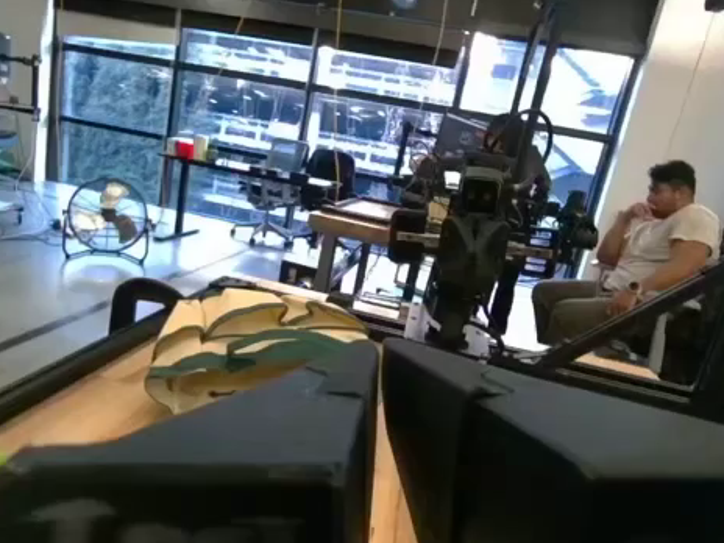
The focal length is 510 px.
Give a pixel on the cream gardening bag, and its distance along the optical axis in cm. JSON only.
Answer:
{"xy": [250, 342], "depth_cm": 43.1}

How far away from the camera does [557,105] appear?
4380 millimetres

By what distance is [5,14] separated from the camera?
405.2 cm

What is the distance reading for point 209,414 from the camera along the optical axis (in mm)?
55

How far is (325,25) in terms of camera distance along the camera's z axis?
451.3 centimetres

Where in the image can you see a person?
(659, 242)

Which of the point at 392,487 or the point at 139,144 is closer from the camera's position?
the point at 392,487

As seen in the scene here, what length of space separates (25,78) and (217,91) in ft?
5.214

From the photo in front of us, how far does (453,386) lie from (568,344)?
72.7 cm

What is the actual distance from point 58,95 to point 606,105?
200.50 inches

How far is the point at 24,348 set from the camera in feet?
7.196

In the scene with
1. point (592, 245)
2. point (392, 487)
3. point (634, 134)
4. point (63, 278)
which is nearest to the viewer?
point (392, 487)

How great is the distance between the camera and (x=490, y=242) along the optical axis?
72.6 cm

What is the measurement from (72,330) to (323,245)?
142.3 centimetres

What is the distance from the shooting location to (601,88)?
169.38 inches

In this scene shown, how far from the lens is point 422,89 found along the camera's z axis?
453.6 centimetres

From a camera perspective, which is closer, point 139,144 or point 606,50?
point 606,50

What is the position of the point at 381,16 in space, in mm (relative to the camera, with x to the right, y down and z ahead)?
(166, -2252, 4481)

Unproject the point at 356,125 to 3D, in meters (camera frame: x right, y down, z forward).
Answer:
(-0.057, -1.335, 4.647)
